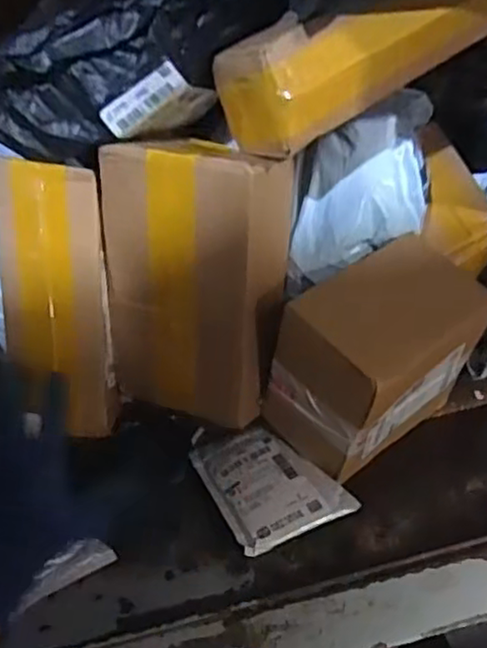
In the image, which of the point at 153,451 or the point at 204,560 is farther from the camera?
the point at 153,451

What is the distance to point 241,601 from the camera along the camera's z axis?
20.76 inches

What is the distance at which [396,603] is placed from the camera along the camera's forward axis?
1.686 ft

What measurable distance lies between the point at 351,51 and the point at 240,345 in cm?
24.5

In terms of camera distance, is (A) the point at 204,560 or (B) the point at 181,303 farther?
(B) the point at 181,303

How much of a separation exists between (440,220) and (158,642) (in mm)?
492

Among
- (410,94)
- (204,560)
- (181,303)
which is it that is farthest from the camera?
(410,94)

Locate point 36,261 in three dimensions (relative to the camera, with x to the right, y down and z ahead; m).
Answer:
(-0.187, -0.051, 0.638)

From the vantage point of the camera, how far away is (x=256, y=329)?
629mm

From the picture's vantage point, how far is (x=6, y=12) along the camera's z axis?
754 mm

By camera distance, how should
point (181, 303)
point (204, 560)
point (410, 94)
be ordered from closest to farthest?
point (204, 560), point (181, 303), point (410, 94)

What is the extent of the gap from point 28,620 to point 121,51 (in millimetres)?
472

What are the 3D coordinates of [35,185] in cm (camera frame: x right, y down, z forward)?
(-18.1, -11.5, 63.0)

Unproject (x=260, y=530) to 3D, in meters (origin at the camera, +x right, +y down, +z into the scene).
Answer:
(0.015, 0.184, 0.573)

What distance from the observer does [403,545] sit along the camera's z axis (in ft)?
1.82

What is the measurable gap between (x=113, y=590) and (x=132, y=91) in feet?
1.36

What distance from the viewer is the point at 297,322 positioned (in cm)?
57.2

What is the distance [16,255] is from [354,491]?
1.241 ft

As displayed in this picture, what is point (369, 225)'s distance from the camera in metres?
0.65

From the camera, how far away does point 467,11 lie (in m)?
0.57

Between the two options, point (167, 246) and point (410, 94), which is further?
point (410, 94)

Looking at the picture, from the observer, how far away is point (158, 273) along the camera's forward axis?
635 mm

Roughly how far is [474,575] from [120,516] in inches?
13.03
